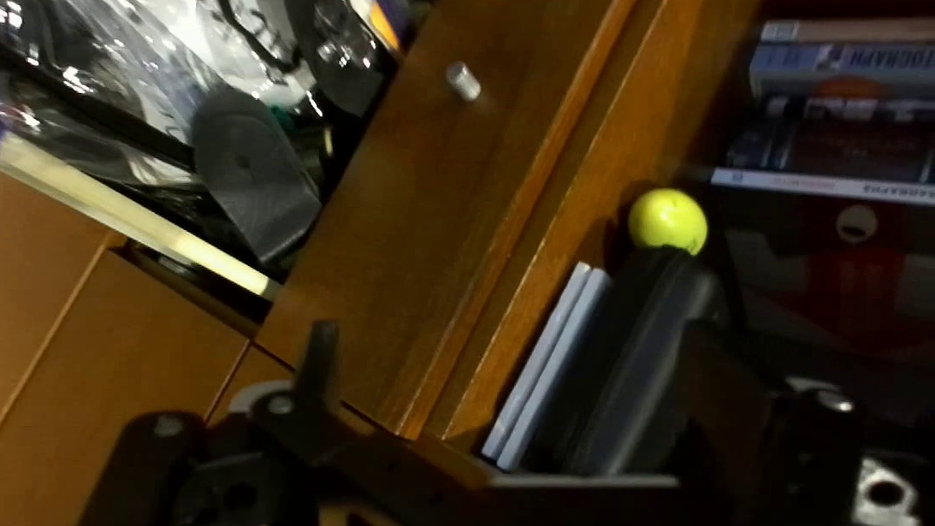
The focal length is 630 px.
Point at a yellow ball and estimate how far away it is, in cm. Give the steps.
Pixel: (668, 222)
Edges: (629, 213), (707, 225)
Apparent size = √((707 − 629)² + (225 − 213)²) = 79 px
Real size ≈ 3.9 cm
Depth = focal length × real size ÷ apparent size = 630 × 3.9 ÷ 79 = 31.1 cm
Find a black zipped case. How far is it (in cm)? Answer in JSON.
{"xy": [636, 363], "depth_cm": 27.7}
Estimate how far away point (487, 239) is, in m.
0.29
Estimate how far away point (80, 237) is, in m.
0.53
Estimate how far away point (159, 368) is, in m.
0.40
